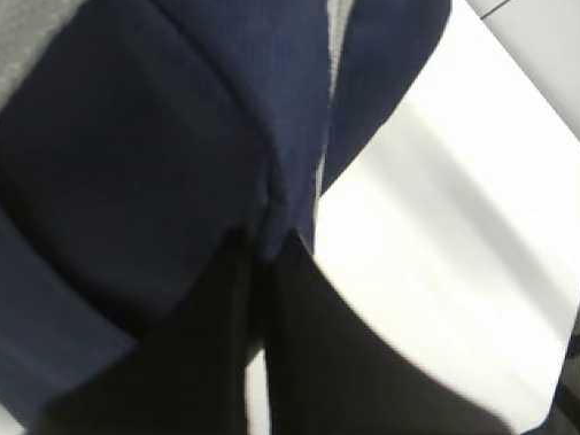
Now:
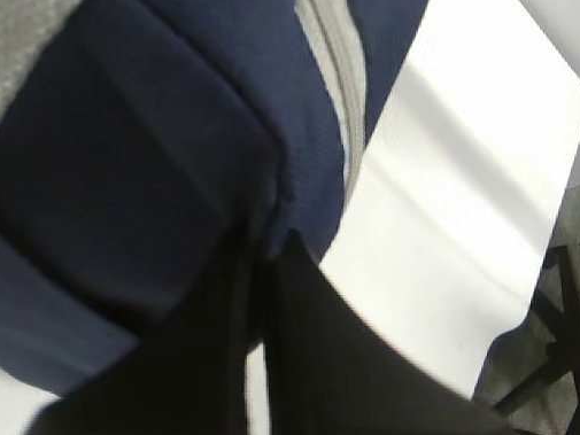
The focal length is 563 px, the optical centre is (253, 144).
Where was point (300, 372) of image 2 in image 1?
on the gripper
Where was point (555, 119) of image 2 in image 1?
[575, 206]
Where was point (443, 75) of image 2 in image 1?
[462, 158]
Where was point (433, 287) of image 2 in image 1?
[452, 376]
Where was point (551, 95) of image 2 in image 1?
[570, 181]
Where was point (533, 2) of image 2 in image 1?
[550, 89]
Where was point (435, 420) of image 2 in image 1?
on the gripper
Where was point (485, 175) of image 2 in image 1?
[504, 260]
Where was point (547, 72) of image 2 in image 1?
[565, 158]
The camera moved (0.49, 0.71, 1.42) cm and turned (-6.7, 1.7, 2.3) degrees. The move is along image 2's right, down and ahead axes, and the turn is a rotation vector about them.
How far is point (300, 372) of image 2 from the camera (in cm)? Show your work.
Same point in image 1: it moves with the camera, so can't triangulate
Depth by eye ≈ 6.9 cm
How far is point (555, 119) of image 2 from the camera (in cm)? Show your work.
Same point in image 1: (575, 206)
Lens distortion: small
Without the rotation = (575, 206) rotated by (6.7, -1.7, -2.3) degrees = (553, 127)
Disparity in y = 127 - 119 = 8 px, too small to triangulate
Depth by eye ≈ 61.1 cm
